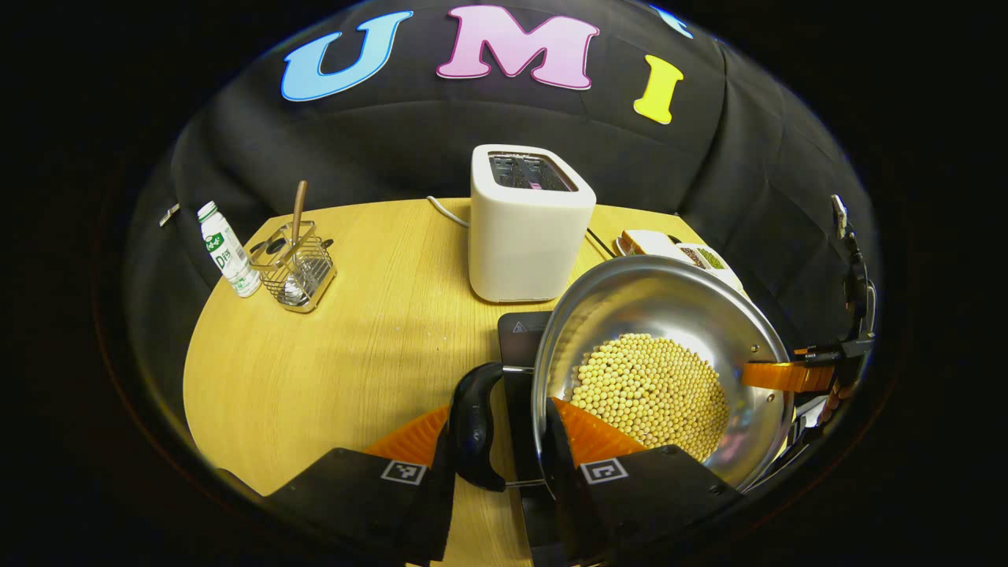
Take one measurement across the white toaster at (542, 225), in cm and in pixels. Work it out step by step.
True span ≈ 11.5 cm
Edges: (470, 222), (587, 227)
Span in pixels = √((587 − 470)² + (227 − 222)²) = 117 px
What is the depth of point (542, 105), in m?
0.449
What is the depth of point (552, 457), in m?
0.083
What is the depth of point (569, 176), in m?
0.257
